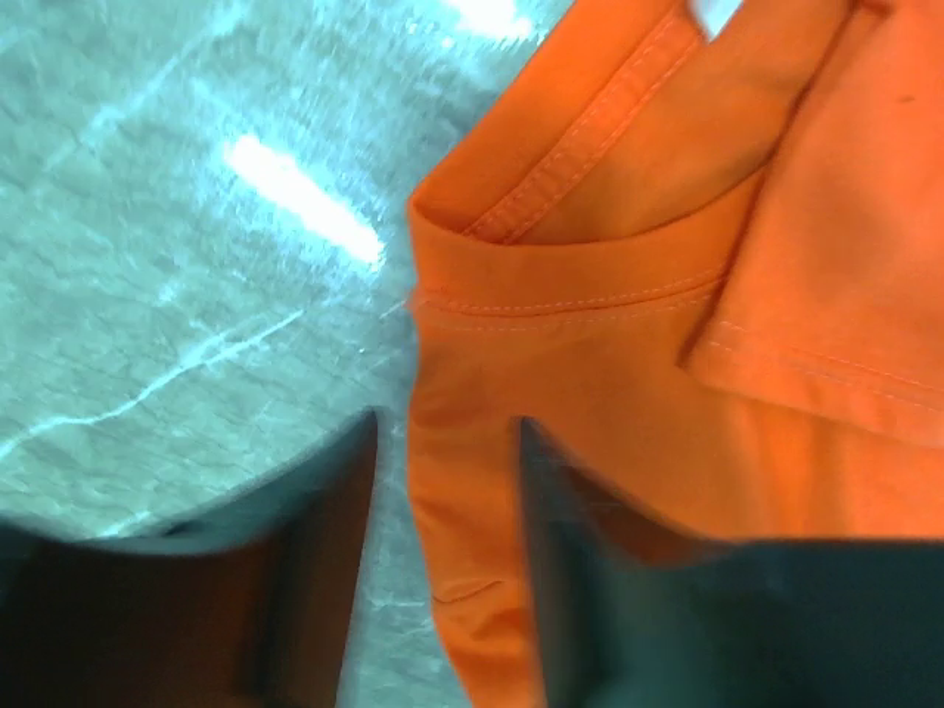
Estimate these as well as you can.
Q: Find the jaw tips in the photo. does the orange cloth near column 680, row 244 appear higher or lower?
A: higher
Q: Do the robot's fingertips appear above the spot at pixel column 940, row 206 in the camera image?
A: no
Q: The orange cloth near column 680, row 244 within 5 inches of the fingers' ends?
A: yes
